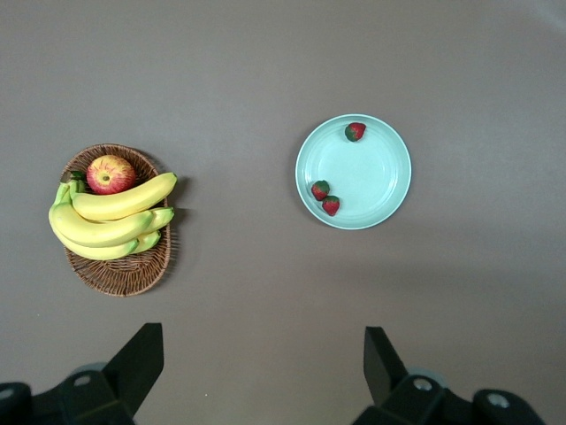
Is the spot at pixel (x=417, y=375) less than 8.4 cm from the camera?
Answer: no
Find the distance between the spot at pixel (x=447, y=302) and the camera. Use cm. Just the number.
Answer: 63.7
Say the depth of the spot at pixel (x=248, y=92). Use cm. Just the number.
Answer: 61.2
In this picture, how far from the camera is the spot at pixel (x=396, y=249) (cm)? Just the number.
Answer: 63.1
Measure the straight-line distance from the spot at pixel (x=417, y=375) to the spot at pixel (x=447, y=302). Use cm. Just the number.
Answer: 59.8
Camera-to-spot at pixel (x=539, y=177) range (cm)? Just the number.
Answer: 60.1
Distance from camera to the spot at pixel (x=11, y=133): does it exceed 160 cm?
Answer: no
